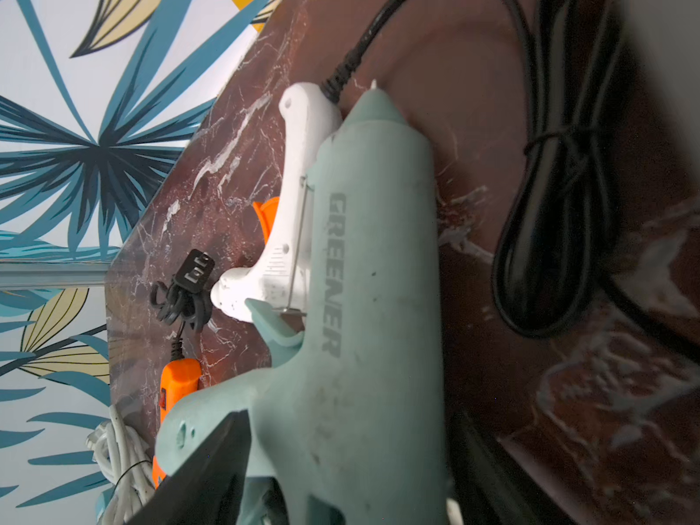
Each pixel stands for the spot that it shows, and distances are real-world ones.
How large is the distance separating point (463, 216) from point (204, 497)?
10.9 centimetres

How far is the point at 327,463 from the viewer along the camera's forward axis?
7.3cm

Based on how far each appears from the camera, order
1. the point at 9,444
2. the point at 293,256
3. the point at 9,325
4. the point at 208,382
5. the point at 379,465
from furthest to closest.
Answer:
the point at 9,325 → the point at 9,444 → the point at 208,382 → the point at 293,256 → the point at 379,465

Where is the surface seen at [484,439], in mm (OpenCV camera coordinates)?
(36, 43, 79)

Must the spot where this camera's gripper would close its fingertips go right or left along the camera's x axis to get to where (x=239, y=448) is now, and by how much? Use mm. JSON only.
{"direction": "left", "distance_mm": 32}

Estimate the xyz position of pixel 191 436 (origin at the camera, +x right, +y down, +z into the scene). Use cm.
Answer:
(-6.9, 7.1, 13.0)

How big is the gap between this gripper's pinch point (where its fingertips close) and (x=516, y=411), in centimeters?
5.5

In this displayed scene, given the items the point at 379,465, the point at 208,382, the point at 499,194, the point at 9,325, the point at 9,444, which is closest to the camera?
the point at 379,465

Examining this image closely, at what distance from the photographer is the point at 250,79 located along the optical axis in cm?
20.4

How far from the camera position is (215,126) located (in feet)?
0.775

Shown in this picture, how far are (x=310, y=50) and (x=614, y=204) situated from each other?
0.160 metres

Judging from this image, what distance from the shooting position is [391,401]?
7.3 cm

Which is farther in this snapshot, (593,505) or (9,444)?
(9,444)

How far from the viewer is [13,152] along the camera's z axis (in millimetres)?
271

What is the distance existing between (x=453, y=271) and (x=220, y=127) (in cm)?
21.1

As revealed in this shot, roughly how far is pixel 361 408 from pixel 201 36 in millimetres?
274

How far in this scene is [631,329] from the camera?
0.265 ft

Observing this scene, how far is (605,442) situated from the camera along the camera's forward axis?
8.4 cm

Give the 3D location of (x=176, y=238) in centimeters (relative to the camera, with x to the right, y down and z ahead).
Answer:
(-16.7, -2.2, 28.3)

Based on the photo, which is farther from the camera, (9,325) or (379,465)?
(9,325)

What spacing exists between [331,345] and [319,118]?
95 millimetres

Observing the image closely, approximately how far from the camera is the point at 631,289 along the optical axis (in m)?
0.081

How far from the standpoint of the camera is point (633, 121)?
0.264 ft

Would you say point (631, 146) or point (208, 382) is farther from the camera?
point (208, 382)

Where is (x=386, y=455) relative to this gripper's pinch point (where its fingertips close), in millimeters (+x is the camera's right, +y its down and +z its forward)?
(9, -7, -26)

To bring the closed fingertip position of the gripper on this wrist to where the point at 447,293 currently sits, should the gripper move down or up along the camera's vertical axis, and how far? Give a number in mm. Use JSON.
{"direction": "up", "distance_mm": 38}

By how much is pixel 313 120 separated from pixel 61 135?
0.291 metres
